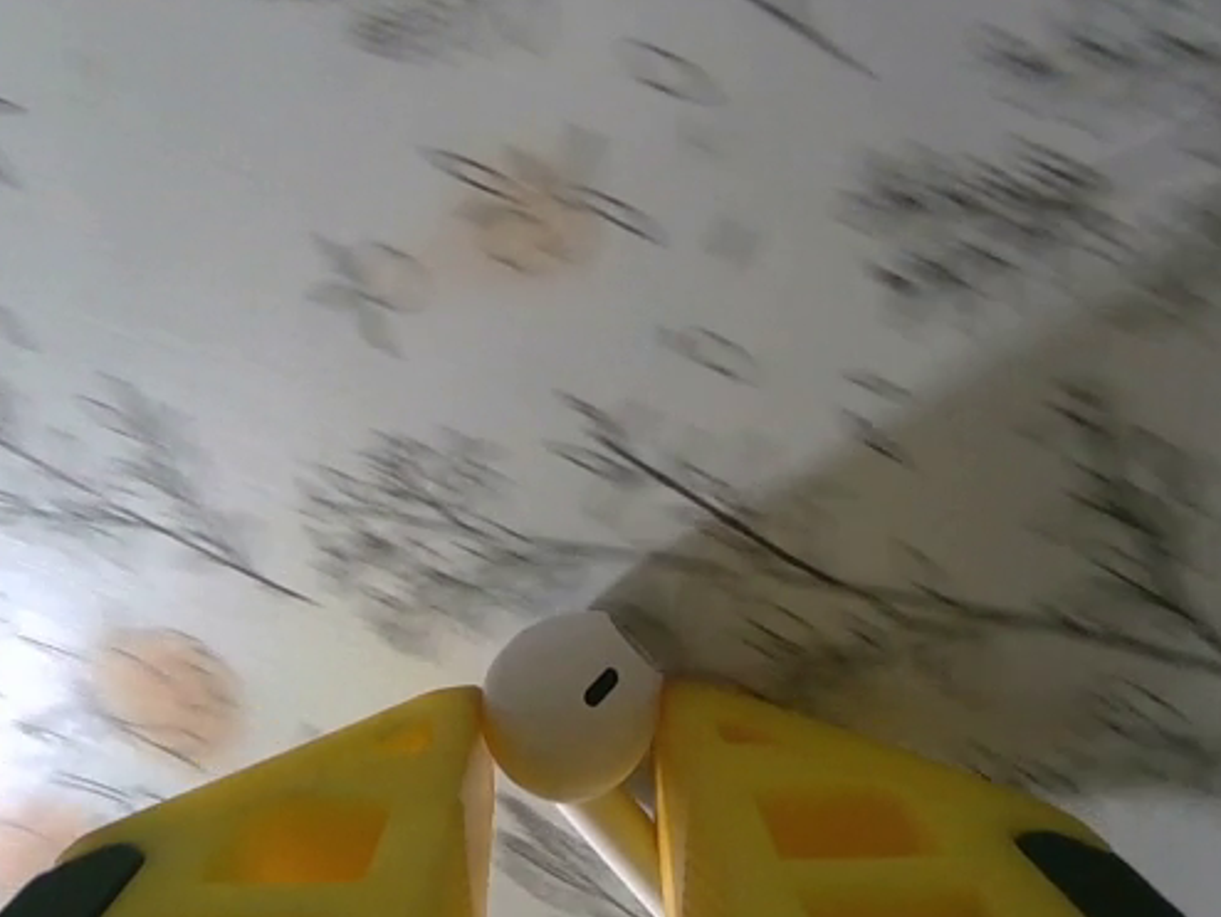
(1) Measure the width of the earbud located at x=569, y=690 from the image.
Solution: about 1.6 cm
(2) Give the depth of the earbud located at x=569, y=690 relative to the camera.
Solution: about 8.7 cm
